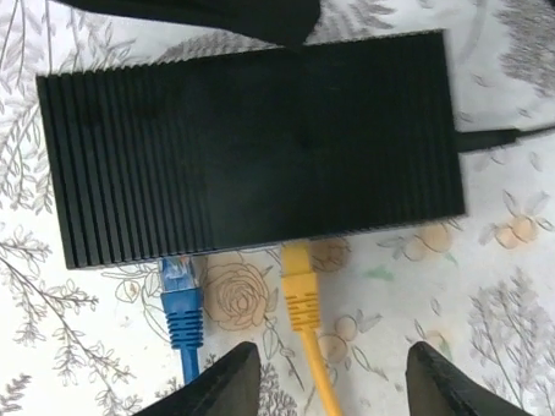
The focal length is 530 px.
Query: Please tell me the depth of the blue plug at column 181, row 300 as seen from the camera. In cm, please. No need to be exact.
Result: Roughly 19 centimetres.
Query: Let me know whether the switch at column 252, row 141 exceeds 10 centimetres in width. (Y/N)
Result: N.
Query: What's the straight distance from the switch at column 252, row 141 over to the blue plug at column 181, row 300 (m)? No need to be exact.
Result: Roughly 0.06 metres.
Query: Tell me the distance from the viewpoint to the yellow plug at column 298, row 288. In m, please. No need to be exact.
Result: Roughly 0.19 metres.
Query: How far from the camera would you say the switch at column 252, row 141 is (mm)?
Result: Roughly 179 millimetres.
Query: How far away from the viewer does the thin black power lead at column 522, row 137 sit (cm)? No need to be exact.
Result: Roughly 21 centimetres.
